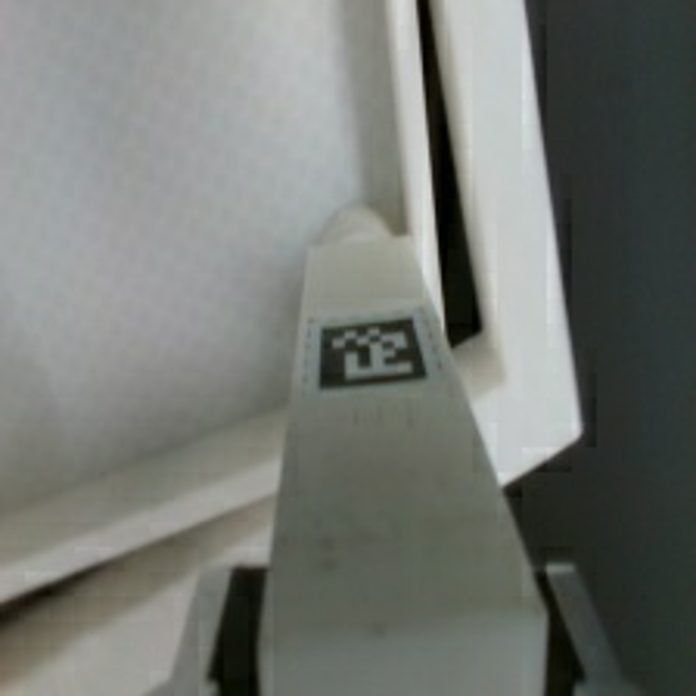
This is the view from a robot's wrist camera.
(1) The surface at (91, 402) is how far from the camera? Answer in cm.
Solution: 18 centimeters
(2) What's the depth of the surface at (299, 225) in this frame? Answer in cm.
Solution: 17 centimeters
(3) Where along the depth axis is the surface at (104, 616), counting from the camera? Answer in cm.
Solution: 17 centimeters
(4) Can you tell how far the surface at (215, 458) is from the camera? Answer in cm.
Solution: 17 centimeters
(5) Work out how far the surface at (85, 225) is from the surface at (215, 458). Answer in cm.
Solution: 7 centimeters
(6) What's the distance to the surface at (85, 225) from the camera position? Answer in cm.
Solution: 17 centimeters
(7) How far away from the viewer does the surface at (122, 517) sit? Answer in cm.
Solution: 15 centimeters
